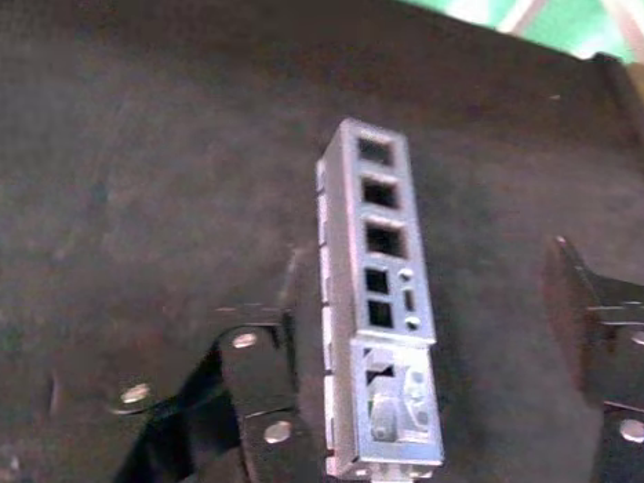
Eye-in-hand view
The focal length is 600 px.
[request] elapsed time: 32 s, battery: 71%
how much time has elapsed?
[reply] 32 seconds
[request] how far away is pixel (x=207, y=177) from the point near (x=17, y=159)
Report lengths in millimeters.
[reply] 60
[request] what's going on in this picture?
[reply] a silvery metal part with several cutouts sits on a dark surface between the two black jaws of a gripper.
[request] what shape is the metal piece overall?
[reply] it's long, narrow and roughly rectangular.
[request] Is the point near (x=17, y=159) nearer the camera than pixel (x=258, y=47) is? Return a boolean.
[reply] true
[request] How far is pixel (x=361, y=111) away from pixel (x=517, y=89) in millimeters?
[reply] 113
